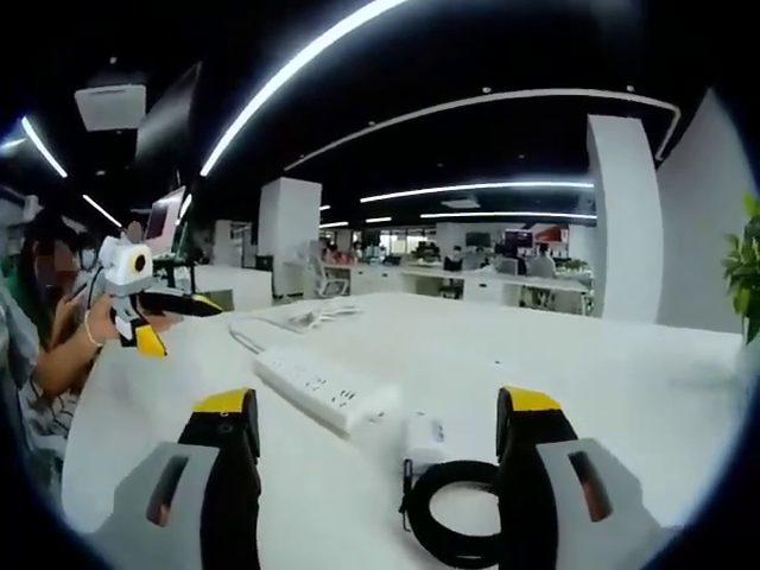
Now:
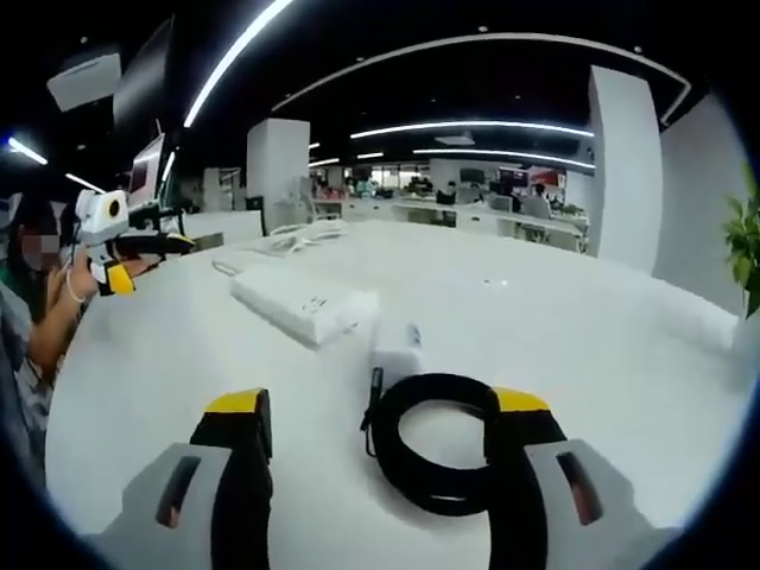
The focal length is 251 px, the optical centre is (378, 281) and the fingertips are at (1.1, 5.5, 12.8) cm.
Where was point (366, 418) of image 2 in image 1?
[403, 505]
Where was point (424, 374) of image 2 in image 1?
[448, 462]
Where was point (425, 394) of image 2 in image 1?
[450, 478]
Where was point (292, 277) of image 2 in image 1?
[316, 361]
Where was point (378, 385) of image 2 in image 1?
[409, 474]
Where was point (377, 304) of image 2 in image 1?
[399, 394]
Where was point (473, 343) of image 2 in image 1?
[488, 429]
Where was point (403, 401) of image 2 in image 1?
[431, 485]
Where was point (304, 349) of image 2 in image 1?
[334, 437]
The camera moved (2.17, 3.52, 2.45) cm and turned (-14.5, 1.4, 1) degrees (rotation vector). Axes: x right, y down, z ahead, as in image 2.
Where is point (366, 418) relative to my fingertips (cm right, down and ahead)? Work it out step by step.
In image 1: (403, 505)
Lens distortion: too large to triangulate
Depth: about 12.2 cm
Right of the camera: about -0.7 cm
Down from the camera: about 7.5 cm
From the fingertips = (right, down, depth) - fingertips = (-0.7, 7.5, 12.2) - (1.1, 5.5, 12.8) = (-1.8, 2.0, -0.6) cm
Would closing now pinch that exact spot? no
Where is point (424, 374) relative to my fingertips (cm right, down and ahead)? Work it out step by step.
In image 1: (448, 462)
Lens distortion: too large to triangulate
Depth: about 15.5 cm
Right of the camera: about 3.0 cm
Down from the camera: about 6.1 cm
From the fingertips = (right, down, depth) - fingertips = (3.0, 6.1, 15.5) - (1.1, 5.5, 12.8) = (1.9, 0.6, 2.7) cm
Would closing now pinch that exact spot? no
